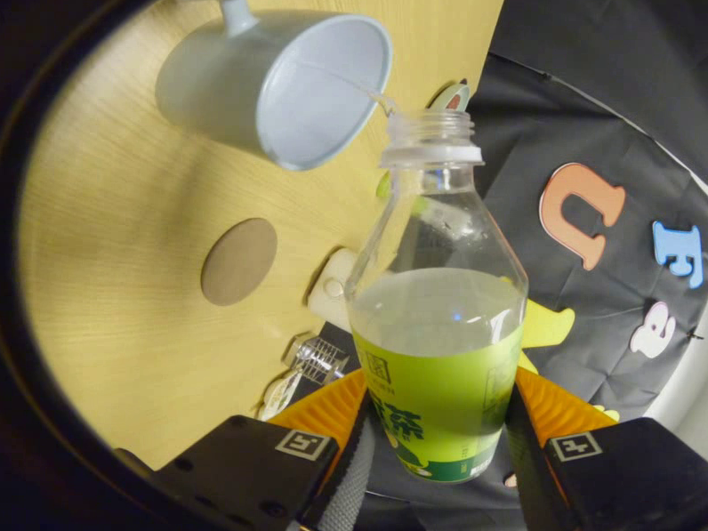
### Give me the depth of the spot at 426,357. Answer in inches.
3.2 in

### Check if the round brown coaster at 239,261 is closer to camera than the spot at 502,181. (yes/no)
yes

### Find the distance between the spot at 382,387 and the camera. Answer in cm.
9.9 cm

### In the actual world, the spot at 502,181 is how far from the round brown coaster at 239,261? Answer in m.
0.675 m

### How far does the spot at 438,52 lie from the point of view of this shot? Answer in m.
0.363 m

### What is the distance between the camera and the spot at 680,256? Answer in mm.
534 mm

